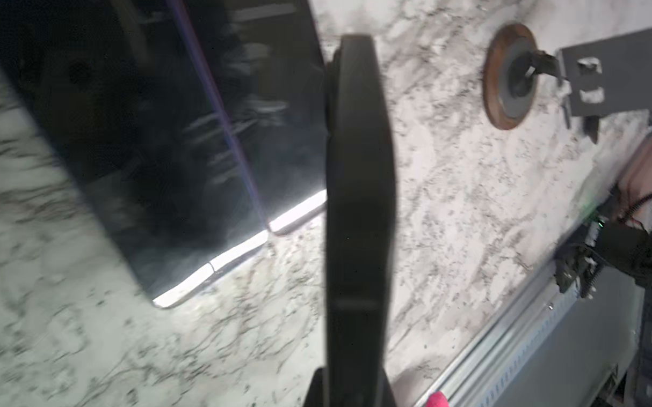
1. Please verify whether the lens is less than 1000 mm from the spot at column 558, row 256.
Yes.
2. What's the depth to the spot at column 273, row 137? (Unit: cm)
It's 20.9 cm away.
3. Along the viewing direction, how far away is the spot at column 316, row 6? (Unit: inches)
About 8.4 in from the camera.
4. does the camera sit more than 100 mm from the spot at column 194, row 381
Yes.
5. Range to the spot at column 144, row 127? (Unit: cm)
The spot at column 144, row 127 sits about 17.2 cm away.
